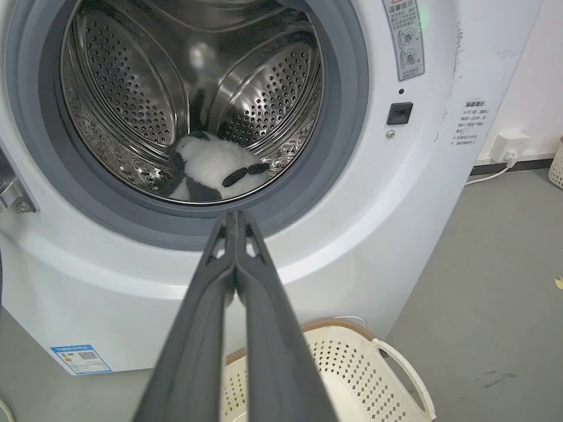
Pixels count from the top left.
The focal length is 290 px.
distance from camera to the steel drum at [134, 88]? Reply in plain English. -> 55.9 cm from the camera.
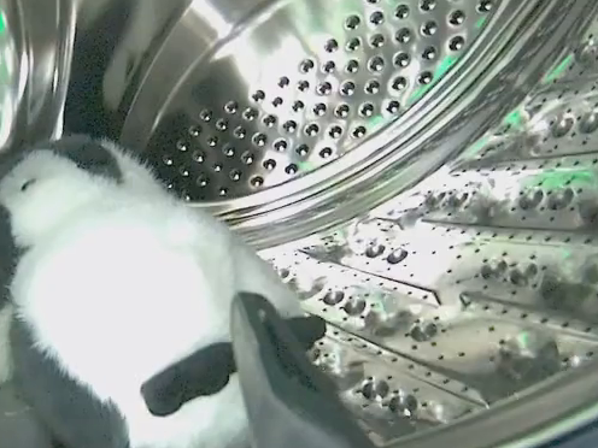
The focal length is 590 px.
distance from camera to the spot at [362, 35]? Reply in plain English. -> 43.7 cm from the camera.
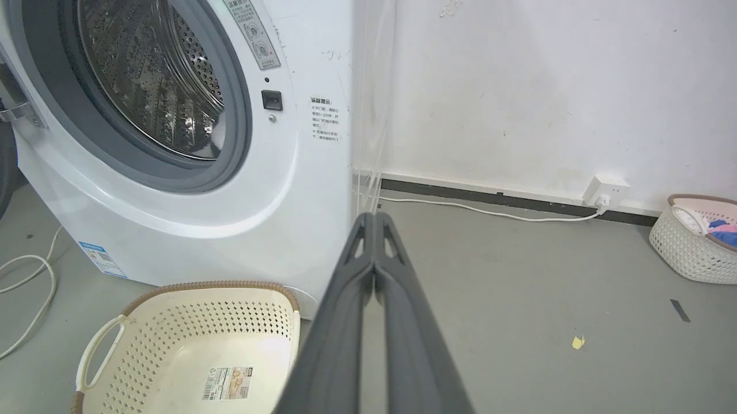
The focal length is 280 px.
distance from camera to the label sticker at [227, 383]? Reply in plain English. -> 50.4 cm from the camera.
